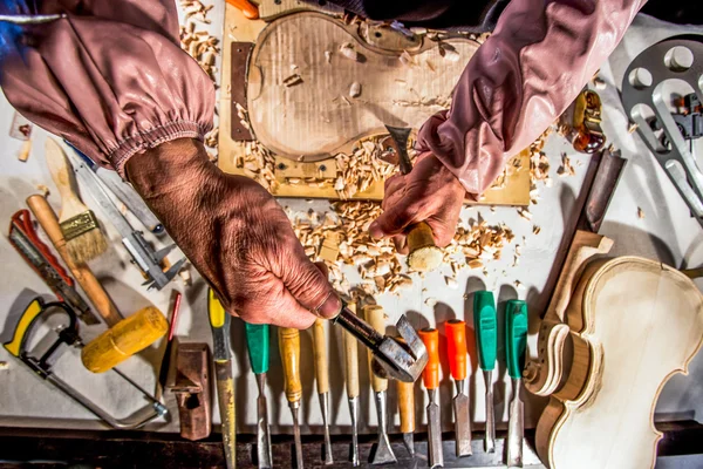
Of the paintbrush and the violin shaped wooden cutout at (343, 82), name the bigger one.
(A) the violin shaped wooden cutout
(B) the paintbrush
(A)
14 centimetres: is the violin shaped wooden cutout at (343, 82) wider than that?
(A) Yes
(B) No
(A)
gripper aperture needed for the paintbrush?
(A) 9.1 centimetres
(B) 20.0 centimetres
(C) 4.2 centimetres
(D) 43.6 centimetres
(C)
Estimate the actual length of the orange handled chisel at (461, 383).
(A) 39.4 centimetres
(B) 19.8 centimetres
(B)
